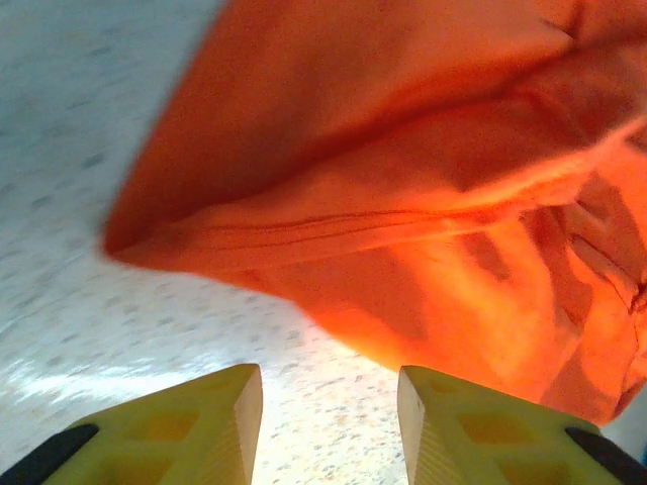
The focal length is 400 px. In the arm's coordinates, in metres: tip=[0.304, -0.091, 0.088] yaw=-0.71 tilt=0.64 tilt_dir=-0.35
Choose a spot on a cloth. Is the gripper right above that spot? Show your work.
Cloth: at (419, 171)
Where the gripper would land: (217, 288)
Offset right in the image ≈ 0.084 m
Offset up in the image ≈ 0.043 m
Image right, in the arm's axes = (cos(yaw), sin(yaw)) = (cos(-0.71), sin(-0.71)) = (0.758, -0.652)
Image up, in the arm's axes = (-sin(yaw), cos(yaw)) = (0.652, 0.758)
Move = offset right × image right + offset up × image up = 0.084 × (0.758, -0.652) + 0.043 × (0.652, 0.758) = (0.092, -0.022) m
Goal = tip + move = (0.304, -0.091) + (0.092, -0.022) = (0.396, -0.113) m
Length of the move = √(0.092² + (-0.022)²) = 0.095 m
Lined up (within 0.02 m)? 0.095 ≥ 0.02, so no
